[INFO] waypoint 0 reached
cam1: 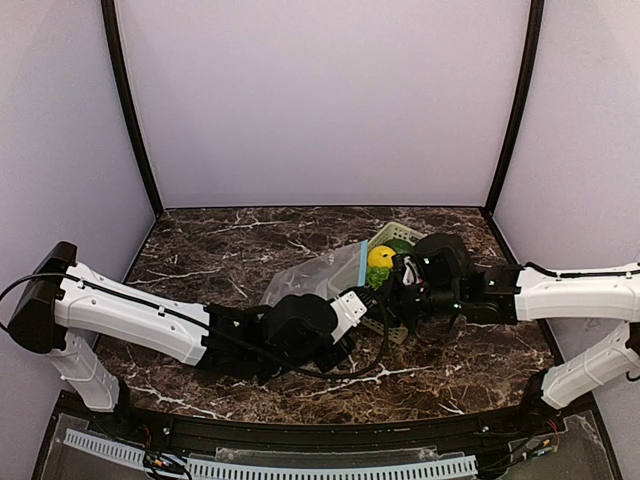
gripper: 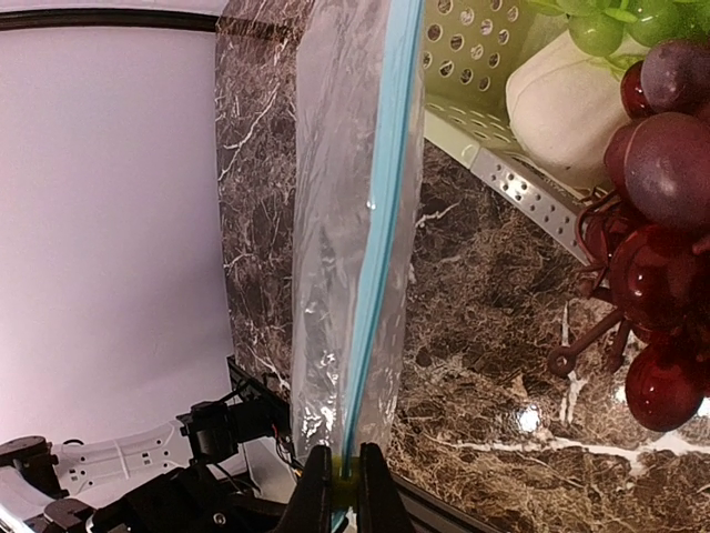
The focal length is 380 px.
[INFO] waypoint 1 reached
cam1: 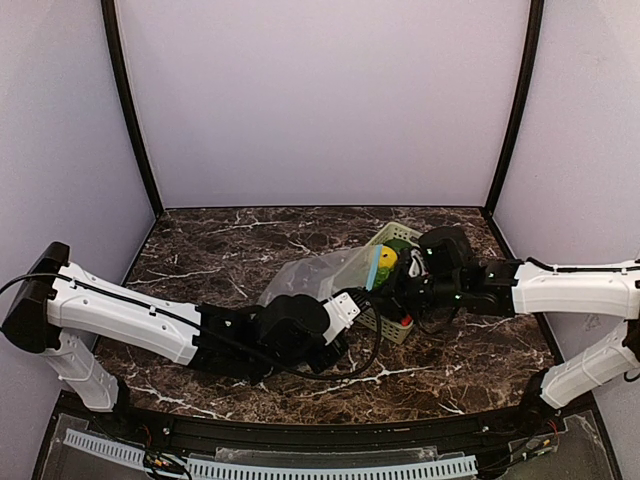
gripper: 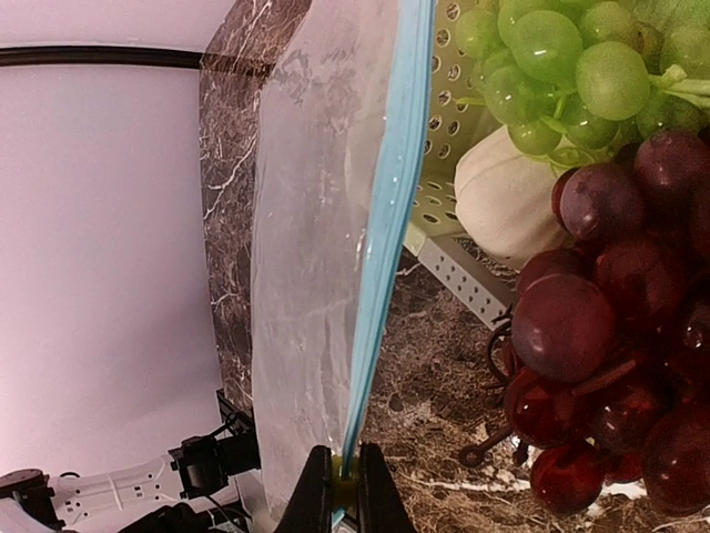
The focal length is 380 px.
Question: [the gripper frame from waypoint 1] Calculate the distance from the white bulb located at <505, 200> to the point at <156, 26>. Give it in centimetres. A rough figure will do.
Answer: ~76 cm

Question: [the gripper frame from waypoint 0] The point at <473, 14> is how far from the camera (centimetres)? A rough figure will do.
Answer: ~15 cm

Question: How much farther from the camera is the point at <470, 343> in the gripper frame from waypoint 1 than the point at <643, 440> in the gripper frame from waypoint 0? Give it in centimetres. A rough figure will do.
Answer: 9 cm

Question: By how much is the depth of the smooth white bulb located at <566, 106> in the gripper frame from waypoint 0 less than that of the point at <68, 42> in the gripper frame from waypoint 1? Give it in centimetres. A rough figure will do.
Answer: 43 cm

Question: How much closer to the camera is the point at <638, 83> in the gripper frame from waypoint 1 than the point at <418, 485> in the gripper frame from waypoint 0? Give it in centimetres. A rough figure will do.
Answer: 24 cm

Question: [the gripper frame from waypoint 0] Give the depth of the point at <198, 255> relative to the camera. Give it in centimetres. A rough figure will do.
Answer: ~70 cm

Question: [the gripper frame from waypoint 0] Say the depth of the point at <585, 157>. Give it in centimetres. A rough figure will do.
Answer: ~11 cm

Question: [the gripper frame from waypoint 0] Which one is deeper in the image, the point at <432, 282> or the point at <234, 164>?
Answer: the point at <234, 164>

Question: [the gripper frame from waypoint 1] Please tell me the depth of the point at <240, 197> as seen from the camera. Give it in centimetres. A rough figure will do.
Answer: ~52 cm

